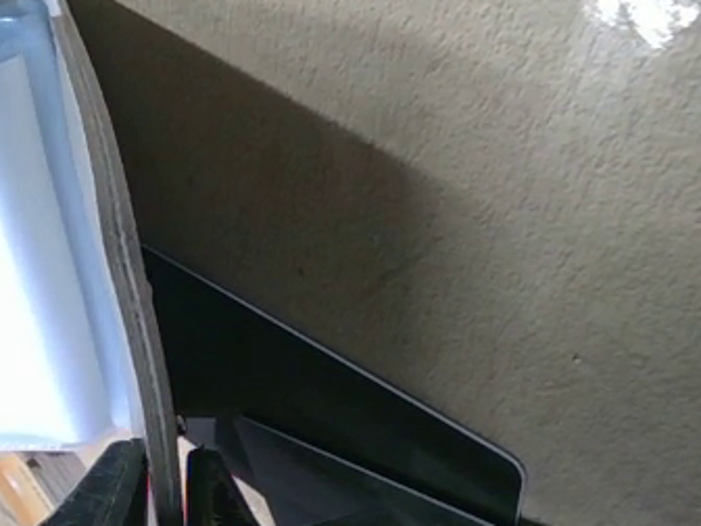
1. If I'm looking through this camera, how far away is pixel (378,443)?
14.6 centimetres
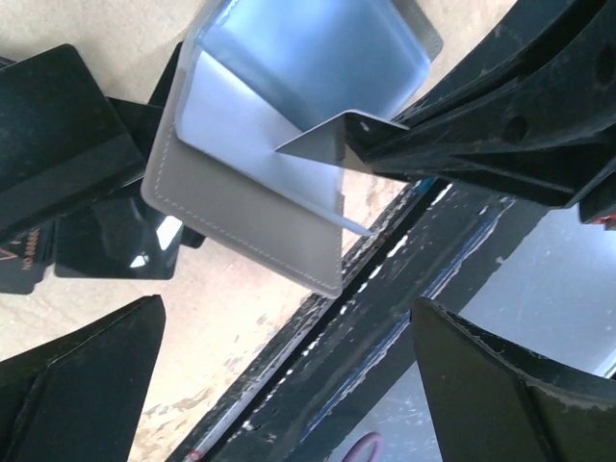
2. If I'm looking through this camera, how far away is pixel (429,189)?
27.8 centimetres
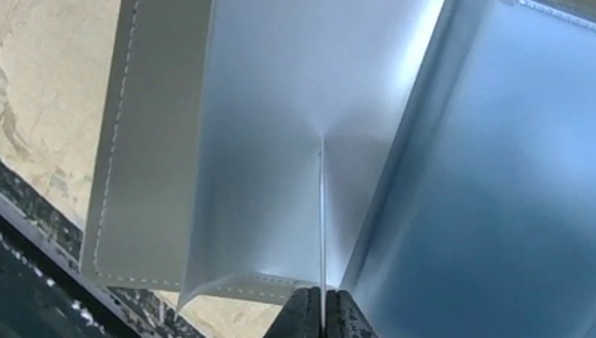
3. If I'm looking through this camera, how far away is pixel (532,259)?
14.7 centimetres
